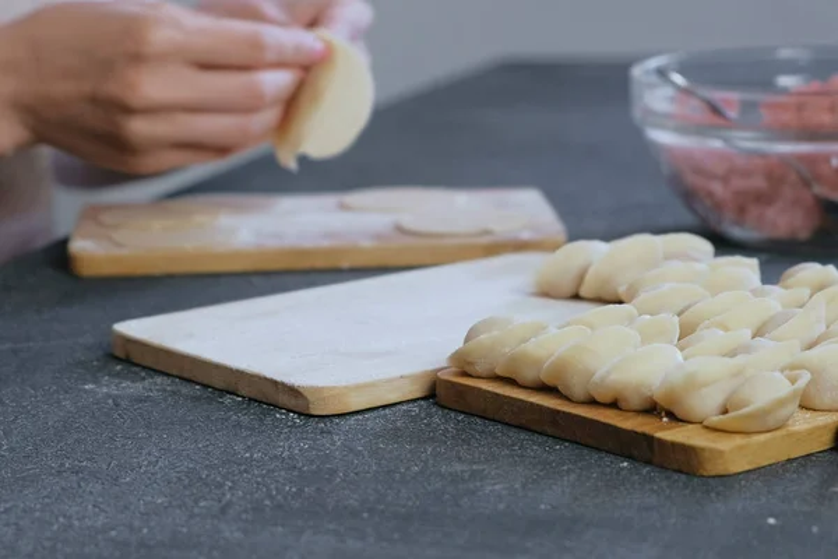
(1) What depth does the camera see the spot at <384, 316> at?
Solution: 3.6 feet
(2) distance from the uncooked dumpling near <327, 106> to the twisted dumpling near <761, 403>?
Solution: 1.6 feet
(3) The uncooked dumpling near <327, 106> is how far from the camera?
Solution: 4.4 feet
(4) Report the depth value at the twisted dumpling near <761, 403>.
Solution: 3.0 feet
